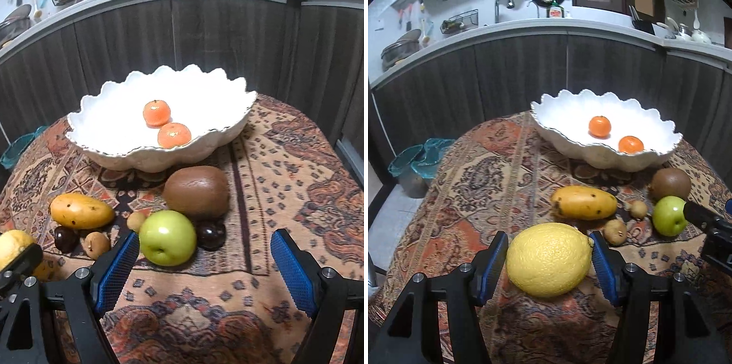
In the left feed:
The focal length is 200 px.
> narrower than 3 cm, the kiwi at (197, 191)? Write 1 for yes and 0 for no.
0
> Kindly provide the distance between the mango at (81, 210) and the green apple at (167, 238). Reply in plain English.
It comes to 9.5 cm.
